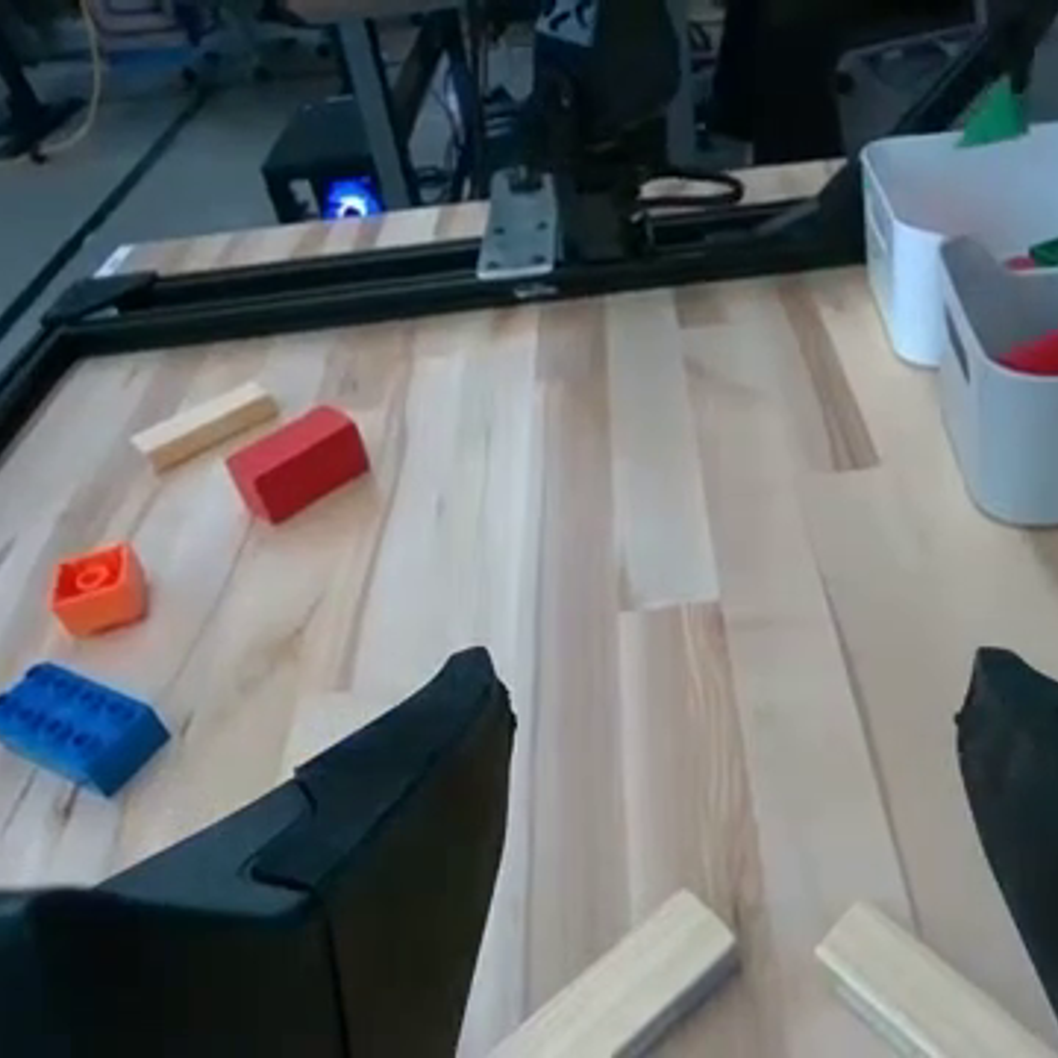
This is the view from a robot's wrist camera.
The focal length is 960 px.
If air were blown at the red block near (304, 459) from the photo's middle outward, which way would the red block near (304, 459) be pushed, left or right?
Left.

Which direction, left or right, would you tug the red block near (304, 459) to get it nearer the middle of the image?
Right.

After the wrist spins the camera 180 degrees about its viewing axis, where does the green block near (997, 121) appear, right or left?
Left.

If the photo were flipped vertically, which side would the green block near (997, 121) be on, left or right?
Right.

